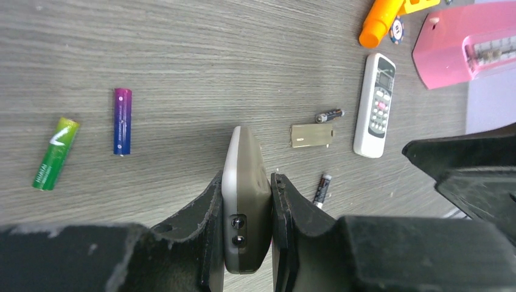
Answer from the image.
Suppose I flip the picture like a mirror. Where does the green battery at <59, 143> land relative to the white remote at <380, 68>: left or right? right
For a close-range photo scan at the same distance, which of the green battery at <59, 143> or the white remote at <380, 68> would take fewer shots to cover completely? the green battery
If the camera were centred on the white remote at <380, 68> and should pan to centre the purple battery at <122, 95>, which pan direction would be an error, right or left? right
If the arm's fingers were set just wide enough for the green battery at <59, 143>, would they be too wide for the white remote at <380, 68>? no
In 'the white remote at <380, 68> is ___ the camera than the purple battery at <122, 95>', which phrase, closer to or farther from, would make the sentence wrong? closer to
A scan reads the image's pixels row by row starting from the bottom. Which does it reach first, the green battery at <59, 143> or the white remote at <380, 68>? the green battery
